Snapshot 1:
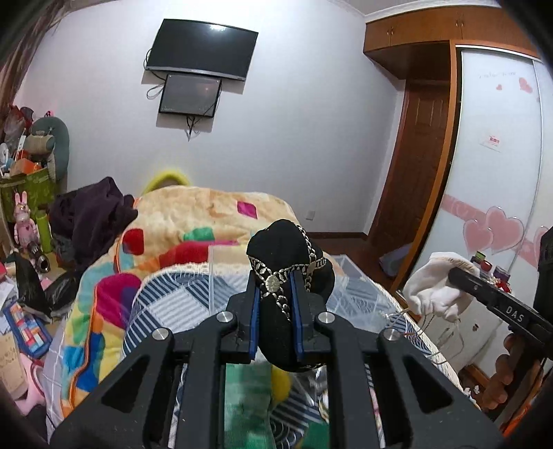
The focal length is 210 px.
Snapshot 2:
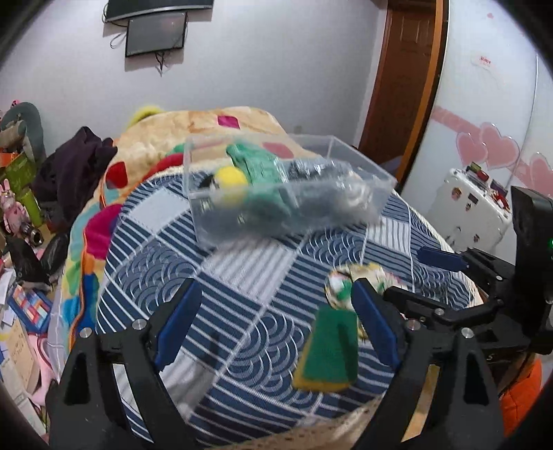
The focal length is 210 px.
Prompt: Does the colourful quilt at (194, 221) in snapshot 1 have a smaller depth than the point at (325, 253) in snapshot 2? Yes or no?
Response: no

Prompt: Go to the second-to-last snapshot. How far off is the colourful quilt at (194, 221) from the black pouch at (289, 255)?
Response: 628 millimeters

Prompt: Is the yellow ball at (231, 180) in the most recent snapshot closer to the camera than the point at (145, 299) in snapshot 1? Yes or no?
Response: yes

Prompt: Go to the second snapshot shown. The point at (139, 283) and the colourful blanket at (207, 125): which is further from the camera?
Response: the colourful blanket at (207, 125)

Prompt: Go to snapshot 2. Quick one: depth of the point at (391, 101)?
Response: 1644 millimeters

